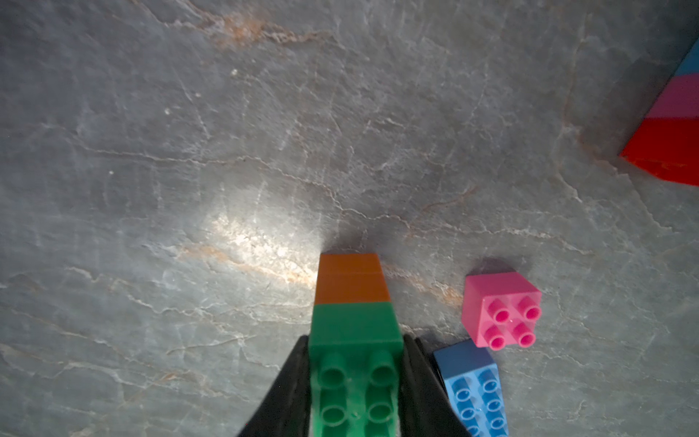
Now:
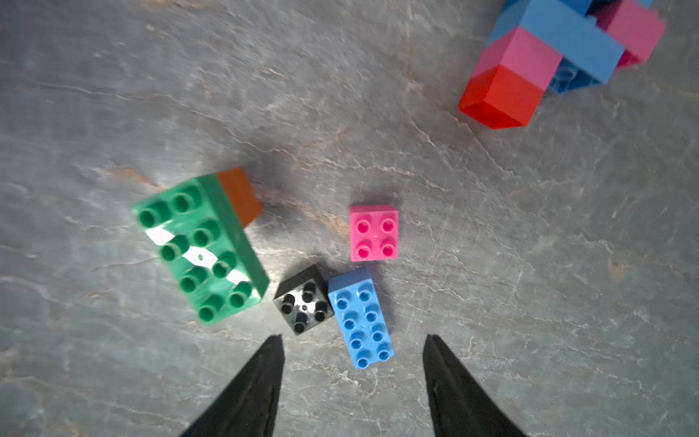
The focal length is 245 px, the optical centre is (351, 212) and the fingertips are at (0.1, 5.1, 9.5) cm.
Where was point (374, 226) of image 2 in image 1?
[512, 312]
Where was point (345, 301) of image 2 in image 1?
[467, 391]
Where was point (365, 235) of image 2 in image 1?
[501, 322]
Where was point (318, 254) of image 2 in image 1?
[424, 327]
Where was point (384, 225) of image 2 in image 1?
[528, 312]
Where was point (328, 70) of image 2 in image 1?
[462, 115]
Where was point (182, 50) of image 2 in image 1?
[275, 99]
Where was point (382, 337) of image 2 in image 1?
[501, 423]
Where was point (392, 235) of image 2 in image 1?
[534, 322]
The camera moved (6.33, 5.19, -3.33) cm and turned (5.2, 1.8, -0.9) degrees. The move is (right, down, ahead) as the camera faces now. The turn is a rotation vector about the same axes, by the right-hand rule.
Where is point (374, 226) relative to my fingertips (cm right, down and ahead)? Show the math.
Same point in image 1: (512, 312)
Lens distortion: small
Corrected for the turn = (512, 312) rotated by (-5.2, -1.8, 0.9) degrees = (506, 339)
Shift in x = 506 - 374 = 132 px
Pixels from centre = 506 - 351 = 155 px
Depth = (focal length * move right - pixels from centre * move ahead) / shift = (245 * 6.33 - 155 * (-3.33)) / 132 = (1550.85 - (-516.15)) / 132 = 2067 / 132 = 15.7 cm
Right of the camera = (x - centre x) * depth / focal length = (374 - 351) * 15.7 / 245 = 1.5 cm
Down from the camera = (y - centre y) * depth / focal length = (226 - 212) * 15.7 / 245 = 0.9 cm
From the fingertips = (right, down, depth) - fingertips = (1.5, 0.9, 15.7) - (0.1, 5.1, 9.5) = (1.4, -4.2, 6.2) cm
Between the fingers? no
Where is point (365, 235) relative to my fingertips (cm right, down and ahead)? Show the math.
Same point in image 1: (501, 322)
Lens distortion: small
Corrected for the turn = (501, 322) rotated by (-5.2, -1.8, 0.9) degrees = (495, 350)
Shift in x = 495 - 365 = 130 px
Pixels from centre = 495 - 351 = 144 px
Depth = (focal length * move right - pixels from centre * move ahead) / shift = (245 * 6.33 - 144 * (-3.33)) / 130 = (1550.85 - (-479.52)) / 130 = 2030.37 / 130 = 15.6 cm
Right of the camera = (x - centre x) * depth / focal length = (365 - 351) * 15.6 / 245 = 0.9 cm
Down from the camera = (y - centre y) * depth / focal length = (235 - 212) * 15.6 / 245 = 1.5 cm
From the fingertips = (right, down, depth) - fingertips = (0.9, 1.5, 15.6) - (0.1, 5.1, 9.5) = (0.8, -3.6, 6.1) cm
Between the fingers? no
